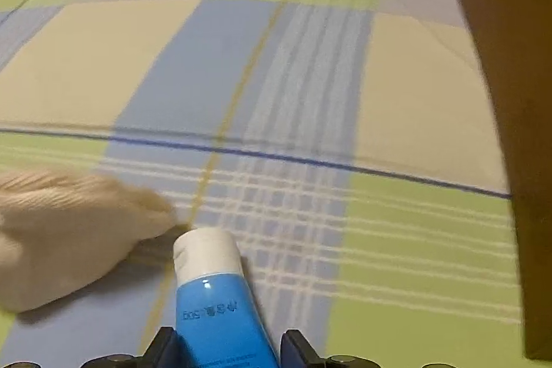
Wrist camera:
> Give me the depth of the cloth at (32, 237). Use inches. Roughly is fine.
Its depth is about 7 inches.
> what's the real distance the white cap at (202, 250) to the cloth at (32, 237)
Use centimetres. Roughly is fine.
Best guess: 7 centimetres.
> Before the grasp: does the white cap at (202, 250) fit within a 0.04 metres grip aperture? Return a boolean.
true
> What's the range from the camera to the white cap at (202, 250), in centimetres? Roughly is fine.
That's 16 centimetres.
